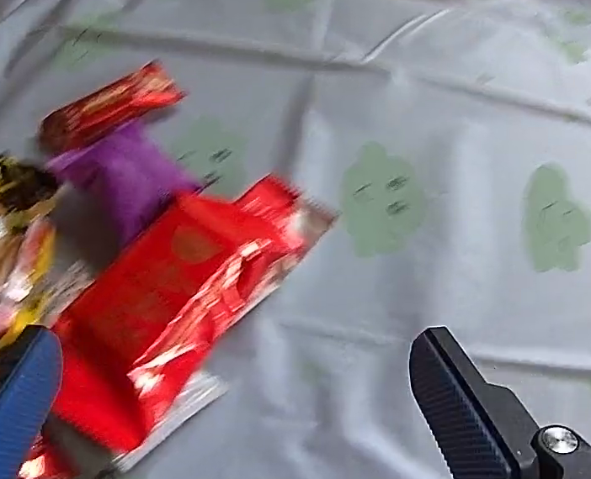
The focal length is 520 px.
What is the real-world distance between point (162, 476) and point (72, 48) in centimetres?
26.6

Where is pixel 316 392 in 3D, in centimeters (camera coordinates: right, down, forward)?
(0.9, 6.2, 20.3)

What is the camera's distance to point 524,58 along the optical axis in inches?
12.48

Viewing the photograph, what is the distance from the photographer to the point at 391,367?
21.0 centimetres

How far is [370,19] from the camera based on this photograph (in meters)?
0.329

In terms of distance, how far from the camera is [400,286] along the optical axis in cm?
22.9

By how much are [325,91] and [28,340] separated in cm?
23.0

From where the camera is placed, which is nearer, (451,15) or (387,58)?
(387,58)

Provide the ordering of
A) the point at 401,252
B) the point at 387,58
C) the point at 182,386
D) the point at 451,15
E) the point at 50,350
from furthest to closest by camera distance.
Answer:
the point at 451,15 > the point at 387,58 > the point at 401,252 > the point at 182,386 > the point at 50,350

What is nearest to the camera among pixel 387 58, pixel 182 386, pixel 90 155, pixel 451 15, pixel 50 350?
pixel 50 350

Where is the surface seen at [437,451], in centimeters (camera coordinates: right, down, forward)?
(5.8, 8.6, 19.1)

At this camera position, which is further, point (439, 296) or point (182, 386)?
point (439, 296)

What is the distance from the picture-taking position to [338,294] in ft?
0.744

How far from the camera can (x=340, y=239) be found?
0.241m

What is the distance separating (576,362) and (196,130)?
0.739ft

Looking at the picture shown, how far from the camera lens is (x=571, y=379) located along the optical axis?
207 millimetres

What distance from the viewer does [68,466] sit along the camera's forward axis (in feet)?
0.571

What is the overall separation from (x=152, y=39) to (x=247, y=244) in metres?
0.182

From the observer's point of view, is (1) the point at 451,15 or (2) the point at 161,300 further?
(1) the point at 451,15

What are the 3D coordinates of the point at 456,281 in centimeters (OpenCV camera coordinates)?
(7.4, 2.0, 23.1)

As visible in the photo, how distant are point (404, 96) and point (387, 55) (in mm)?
37

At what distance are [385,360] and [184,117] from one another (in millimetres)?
166

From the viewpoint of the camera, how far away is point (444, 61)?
1.011 feet
